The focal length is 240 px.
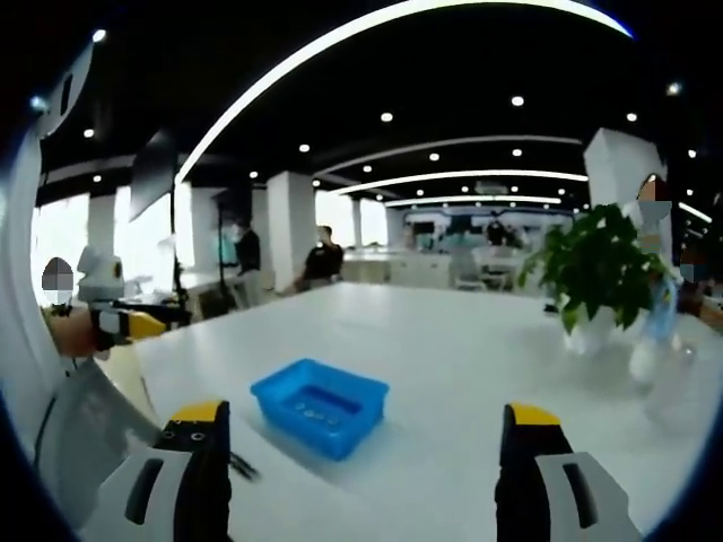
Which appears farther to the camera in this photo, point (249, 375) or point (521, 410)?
point (249, 375)

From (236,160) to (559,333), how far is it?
442.0 centimetres

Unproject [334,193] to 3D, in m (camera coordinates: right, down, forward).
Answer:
(-0.638, -2.069, 4.859)

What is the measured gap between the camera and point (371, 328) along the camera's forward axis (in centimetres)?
68.1

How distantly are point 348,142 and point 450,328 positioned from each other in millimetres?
3490

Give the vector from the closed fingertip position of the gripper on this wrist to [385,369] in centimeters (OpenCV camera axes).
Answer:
(3.8, 9.6, 32.4)

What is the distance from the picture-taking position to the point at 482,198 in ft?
14.585

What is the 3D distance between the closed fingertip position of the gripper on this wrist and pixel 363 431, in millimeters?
181

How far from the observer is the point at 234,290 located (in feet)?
7.162

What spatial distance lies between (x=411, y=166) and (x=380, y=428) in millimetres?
4851

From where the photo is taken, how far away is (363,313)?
0.827 metres

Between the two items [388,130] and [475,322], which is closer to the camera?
[475,322]

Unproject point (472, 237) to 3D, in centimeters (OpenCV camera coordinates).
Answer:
(232.5, -111.0, 469.1)

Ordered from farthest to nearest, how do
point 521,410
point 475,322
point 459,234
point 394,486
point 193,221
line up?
1. point 459,234
2. point 193,221
3. point 475,322
4. point 394,486
5. point 521,410

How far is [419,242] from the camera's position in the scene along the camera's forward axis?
4927mm

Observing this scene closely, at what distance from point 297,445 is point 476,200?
17.629ft

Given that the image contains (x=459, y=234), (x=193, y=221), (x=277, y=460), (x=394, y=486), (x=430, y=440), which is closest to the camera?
(x=394, y=486)

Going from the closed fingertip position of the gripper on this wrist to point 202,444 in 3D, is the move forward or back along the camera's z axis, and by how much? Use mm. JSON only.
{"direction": "back", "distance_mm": 64}

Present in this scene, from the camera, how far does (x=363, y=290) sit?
119.2 centimetres

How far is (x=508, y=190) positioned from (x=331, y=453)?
5667mm

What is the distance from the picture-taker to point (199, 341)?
1.900 feet

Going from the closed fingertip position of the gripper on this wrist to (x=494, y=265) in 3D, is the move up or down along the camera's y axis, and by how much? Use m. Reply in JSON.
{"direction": "up", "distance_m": 0.327}

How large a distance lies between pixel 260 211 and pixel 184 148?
7.120 feet

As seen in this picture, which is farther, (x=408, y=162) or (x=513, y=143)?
(x=408, y=162)

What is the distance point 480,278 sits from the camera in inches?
81.87

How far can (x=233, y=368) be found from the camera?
44.6 centimetres

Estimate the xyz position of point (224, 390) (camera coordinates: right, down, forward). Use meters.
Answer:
(-0.264, 0.190, 0.366)
